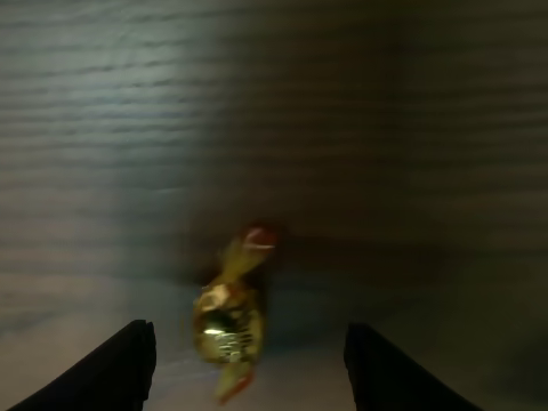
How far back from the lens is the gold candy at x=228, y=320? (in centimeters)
10.1 cm
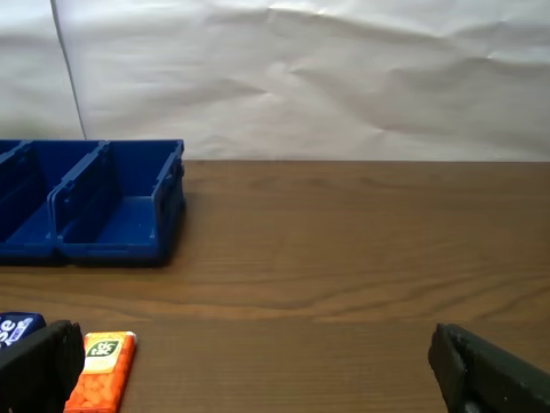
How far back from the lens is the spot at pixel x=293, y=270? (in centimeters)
37.2 cm
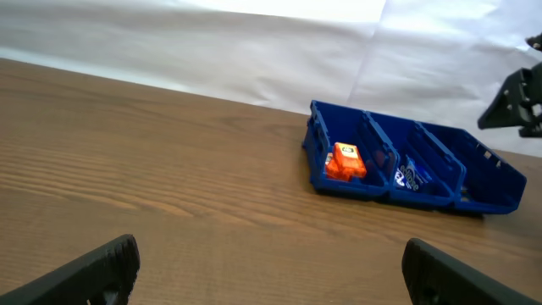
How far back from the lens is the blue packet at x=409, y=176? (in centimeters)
44.5 cm
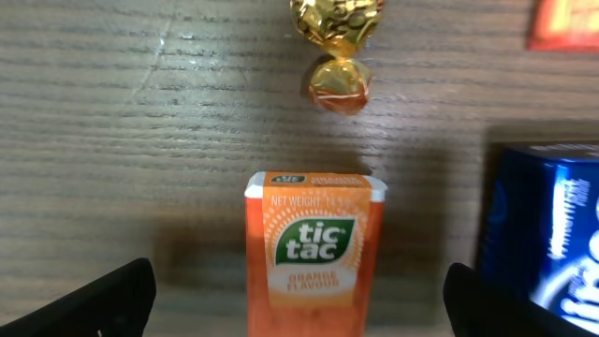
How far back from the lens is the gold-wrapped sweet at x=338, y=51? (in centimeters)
7.8 cm
